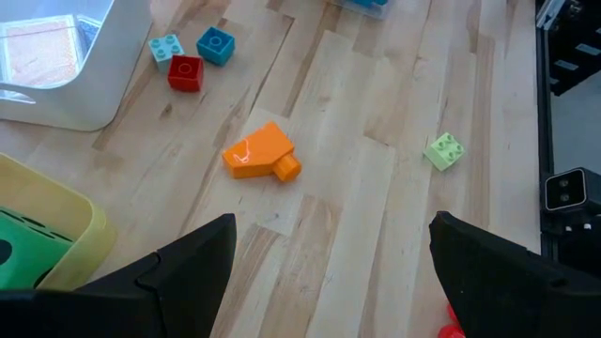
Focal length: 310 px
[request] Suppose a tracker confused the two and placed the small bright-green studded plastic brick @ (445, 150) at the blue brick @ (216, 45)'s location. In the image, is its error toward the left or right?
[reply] Left.
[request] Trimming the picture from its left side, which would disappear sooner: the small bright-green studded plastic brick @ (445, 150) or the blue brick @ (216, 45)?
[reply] The blue brick.
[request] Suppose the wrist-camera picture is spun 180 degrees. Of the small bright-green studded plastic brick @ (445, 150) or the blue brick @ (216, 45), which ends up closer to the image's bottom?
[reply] The blue brick.
